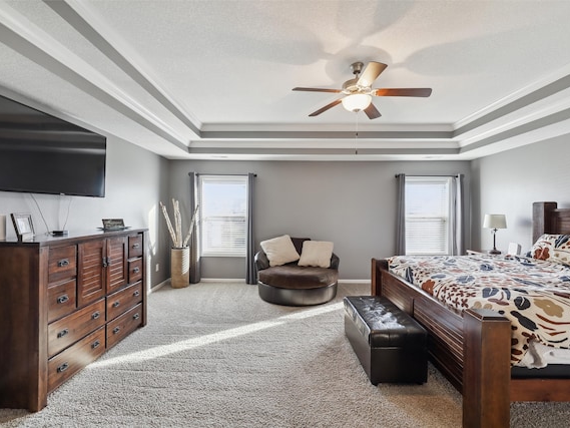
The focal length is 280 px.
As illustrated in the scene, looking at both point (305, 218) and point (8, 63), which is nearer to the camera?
point (8, 63)

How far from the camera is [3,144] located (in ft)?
6.72

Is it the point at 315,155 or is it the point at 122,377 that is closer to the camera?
the point at 122,377

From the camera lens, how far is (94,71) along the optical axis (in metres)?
2.34

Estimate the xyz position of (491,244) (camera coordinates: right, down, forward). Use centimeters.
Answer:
(362, 53, 488)

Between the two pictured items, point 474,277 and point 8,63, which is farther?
point 474,277

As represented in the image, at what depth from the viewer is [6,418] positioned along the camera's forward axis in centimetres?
187

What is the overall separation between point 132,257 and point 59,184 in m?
0.99

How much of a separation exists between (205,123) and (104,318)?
3.11 m

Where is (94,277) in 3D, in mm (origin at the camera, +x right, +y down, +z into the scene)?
(-1702, 565, 2489)

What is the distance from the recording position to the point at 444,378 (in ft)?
7.58

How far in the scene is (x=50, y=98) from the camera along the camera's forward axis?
2439 millimetres

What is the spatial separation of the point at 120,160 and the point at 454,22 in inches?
156

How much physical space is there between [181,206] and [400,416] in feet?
15.3

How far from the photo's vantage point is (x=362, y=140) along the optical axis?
15.2 ft

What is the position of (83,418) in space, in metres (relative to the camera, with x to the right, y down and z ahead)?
(-1.35, 1.37, 1.87)

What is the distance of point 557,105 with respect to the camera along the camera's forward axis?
3.05 meters

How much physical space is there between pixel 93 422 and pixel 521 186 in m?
5.71

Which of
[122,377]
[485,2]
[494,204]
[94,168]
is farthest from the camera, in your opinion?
[494,204]

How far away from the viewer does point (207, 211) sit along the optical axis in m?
5.43

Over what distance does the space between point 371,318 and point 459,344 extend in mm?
666

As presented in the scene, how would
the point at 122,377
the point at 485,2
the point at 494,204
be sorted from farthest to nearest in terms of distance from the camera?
the point at 494,204
the point at 122,377
the point at 485,2

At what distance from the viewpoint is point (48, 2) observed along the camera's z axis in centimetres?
159
